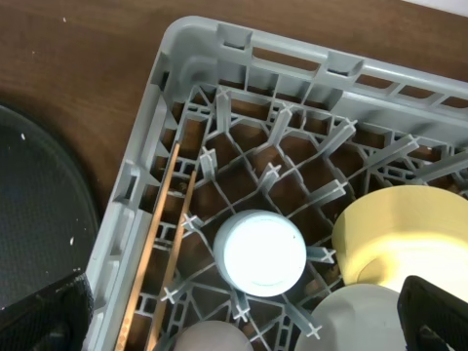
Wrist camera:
left/right shift for the blue cup (millimeters; use signs: + is left): -12
the blue cup z distance from camera (millimeters): 213
L/R of the wooden stick w.r.t. gripper: left
remaining gripper advance to the wooden stick (millimeters): 170
